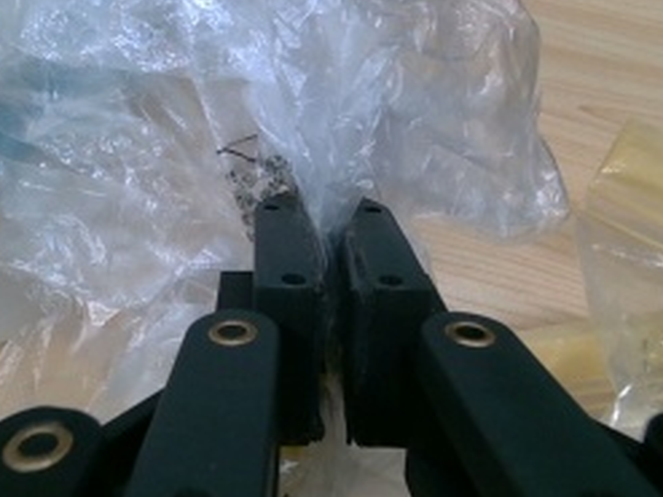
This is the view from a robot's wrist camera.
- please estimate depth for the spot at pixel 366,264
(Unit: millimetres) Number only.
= 83
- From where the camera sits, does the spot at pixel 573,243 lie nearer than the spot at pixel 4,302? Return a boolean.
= false
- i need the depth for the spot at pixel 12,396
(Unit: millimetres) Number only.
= 208
